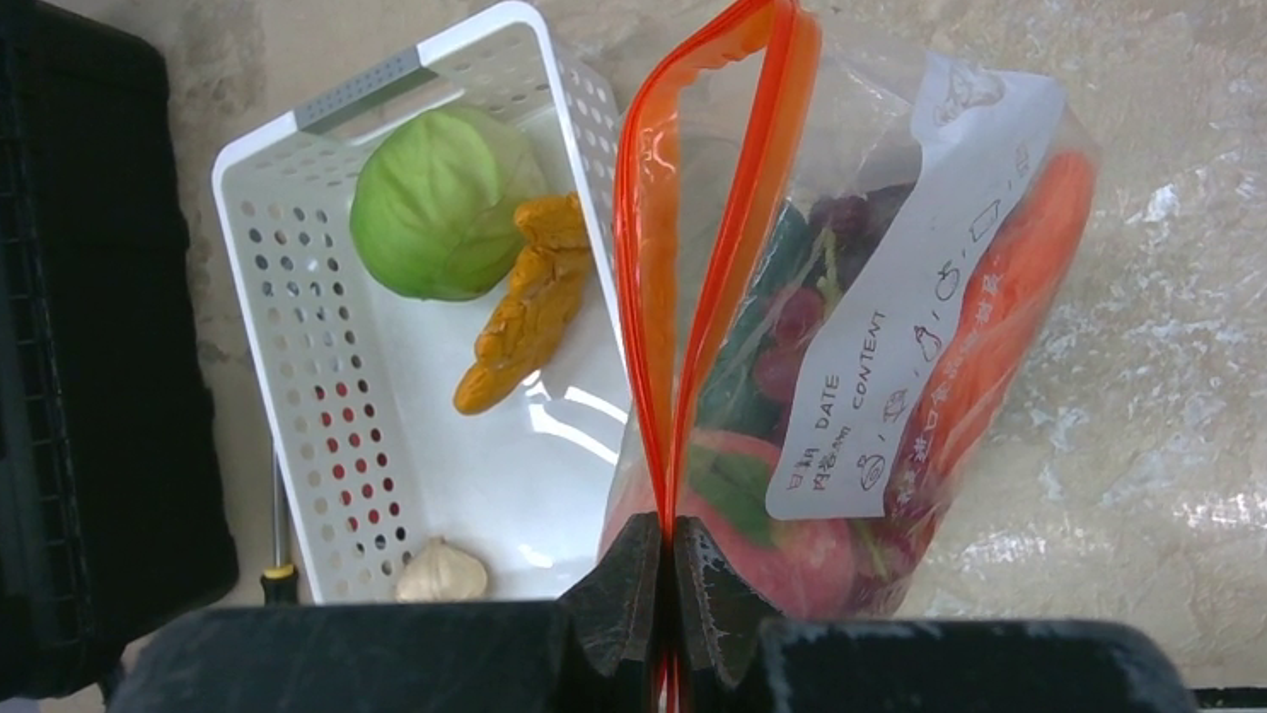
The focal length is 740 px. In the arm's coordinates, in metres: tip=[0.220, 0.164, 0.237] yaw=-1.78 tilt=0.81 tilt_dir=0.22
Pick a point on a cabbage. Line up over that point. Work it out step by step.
Cabbage: at (452, 171)
Where the gripper would land: (861, 415)
Error right in the picture ≈ -0.164 m
Error up in the picture ≈ 0.113 m
Picture right, in the arm's axes = (cos(yaw), sin(yaw)) = (cos(-1.78), sin(-1.78)) = (-0.208, -0.978)
Picture up, in the arm's axes = (-sin(yaw), cos(yaw)) = (0.978, -0.208)
Move = error right * picture right + error up * picture up = -0.164 * (-0.208, -0.978) + 0.113 * (0.978, -0.208) = (0.145, 0.137) m
Target = tip + move = (0.220, 0.164) + (0.145, 0.137) = (0.365, 0.301) m
Length of the move = sqrt(0.145^2 + 0.137^2) = 0.199 m
Lined up before the move (within 0.02 m)? 0.199 >= 0.02, so no
